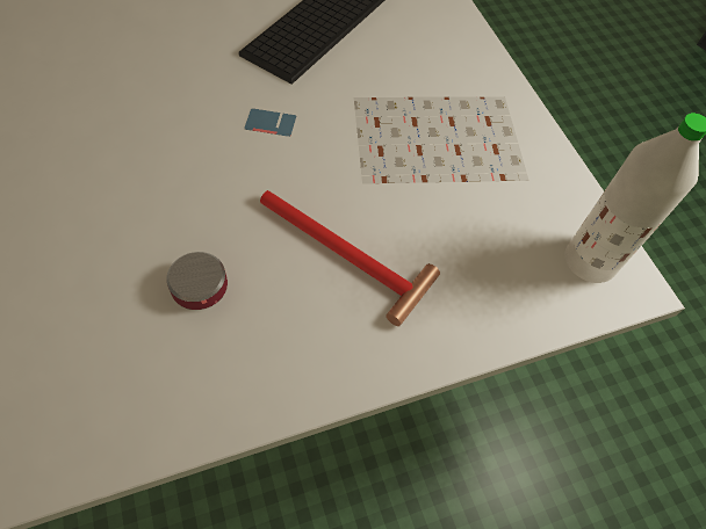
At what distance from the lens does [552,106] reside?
6.612 ft

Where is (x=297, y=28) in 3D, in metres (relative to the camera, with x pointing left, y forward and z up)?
(0.112, 1.190, 0.478)

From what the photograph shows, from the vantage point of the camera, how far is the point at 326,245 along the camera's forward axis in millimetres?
927

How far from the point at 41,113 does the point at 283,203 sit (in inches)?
19.29

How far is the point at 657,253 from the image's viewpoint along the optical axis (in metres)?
1.720

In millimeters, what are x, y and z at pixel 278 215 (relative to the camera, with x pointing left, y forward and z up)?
(124, 969, 81)

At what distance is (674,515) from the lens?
134.0 centimetres

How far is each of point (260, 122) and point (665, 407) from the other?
1211 millimetres

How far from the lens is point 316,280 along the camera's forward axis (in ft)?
2.984

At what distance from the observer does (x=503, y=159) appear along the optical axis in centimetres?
106.1

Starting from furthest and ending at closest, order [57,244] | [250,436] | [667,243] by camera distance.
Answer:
[667,243] → [57,244] → [250,436]

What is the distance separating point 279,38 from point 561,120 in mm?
1178

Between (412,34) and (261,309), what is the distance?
27.60 inches

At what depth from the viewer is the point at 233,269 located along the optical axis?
911 mm

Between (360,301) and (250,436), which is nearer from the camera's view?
(250,436)

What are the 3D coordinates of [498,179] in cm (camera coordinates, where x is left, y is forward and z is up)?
(-25.8, 103.6, 15.1)

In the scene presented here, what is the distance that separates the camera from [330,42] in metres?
1.178

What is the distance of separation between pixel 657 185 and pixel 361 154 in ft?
1.611

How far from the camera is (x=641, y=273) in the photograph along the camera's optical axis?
0.951 m

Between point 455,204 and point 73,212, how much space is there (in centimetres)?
62.8

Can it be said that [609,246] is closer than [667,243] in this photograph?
Yes

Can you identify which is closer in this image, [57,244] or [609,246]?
[609,246]

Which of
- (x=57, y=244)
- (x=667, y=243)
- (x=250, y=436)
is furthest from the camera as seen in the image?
(x=667, y=243)
